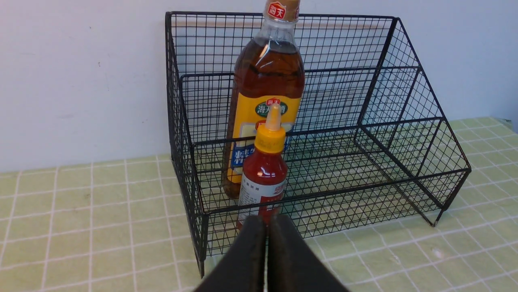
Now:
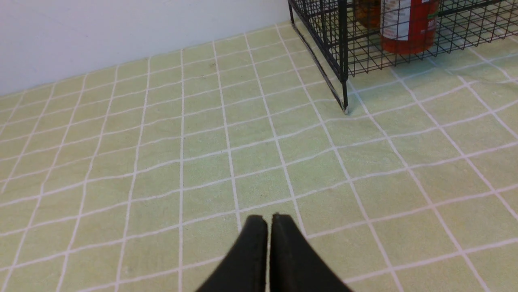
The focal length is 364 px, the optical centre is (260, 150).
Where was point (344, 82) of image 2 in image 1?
[202, 261]
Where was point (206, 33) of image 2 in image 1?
[86, 155]
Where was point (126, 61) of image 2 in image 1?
out of view
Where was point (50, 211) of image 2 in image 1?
out of view
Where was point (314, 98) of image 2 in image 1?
[178, 257]
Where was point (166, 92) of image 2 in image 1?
[33, 225]
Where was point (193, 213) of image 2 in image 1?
out of view
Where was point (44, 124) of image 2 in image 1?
out of view
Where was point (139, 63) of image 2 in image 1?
[6, 177]
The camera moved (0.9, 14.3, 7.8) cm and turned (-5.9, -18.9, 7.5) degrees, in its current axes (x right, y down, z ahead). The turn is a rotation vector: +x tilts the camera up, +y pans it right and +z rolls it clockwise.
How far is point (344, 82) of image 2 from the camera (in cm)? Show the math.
In image 1: (202, 261)
Lens distortion: small
Without the rotation = (202, 261) rotated by (5.9, 18.9, -7.5) degrees = (335, 220)
Disparity in y = 220 - 82 = 138 px
Pixels from centre = 220 - 150 = 70 px
Depth = (focal length * move down - pixels from centre * move ahead) / disparity = (364 * 14.3 - 70 * 7.8) / 138 = (5205.2 - 546) / 138 = 4659.2 / 138 = 33.8 cm
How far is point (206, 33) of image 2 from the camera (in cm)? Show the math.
In image 1: (86, 155)
Lens distortion: small
Without the rotation = (86, 155) rotated by (5.9, 18.9, -7.5) degrees = (217, 132)
Disparity in y = 132 - 33 = 99 px
Pixels from centre = 132 - 150 = -18 px
Depth = (focal length * move down - pixels from centre * move ahead) / disparity = (364 * 14.3 - (-18) * 7.8) / 99 = (5205.2 - (-140.4)) / 99 = 5345.6 / 99 = 54.0 cm
